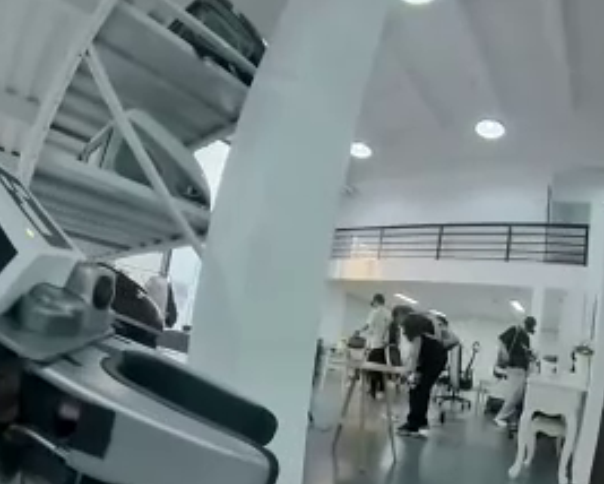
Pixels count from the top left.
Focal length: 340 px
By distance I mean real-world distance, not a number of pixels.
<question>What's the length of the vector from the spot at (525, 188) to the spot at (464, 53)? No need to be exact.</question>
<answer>Approximately 2.8 meters</answer>
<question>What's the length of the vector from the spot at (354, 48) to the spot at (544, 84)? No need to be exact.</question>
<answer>Approximately 6.5 meters</answer>
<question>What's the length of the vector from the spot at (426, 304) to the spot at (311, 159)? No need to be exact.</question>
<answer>Approximately 6.2 meters</answer>
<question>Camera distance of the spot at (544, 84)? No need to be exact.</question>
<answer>Approximately 5.4 meters</answer>
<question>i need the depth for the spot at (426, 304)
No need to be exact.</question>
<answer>Approximately 6.5 meters</answer>
